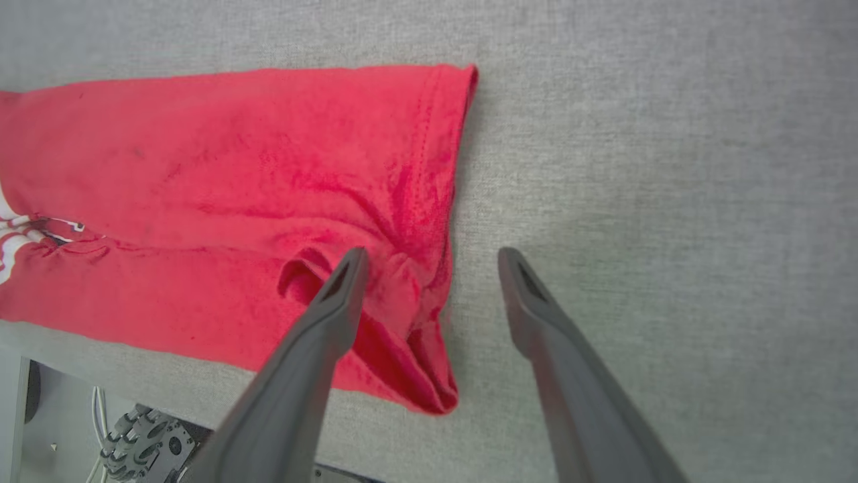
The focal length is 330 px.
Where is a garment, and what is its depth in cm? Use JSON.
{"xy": [234, 168], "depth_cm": 15.5}
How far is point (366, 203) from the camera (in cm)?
13.6
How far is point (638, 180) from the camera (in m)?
0.118
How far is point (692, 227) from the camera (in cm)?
11.3
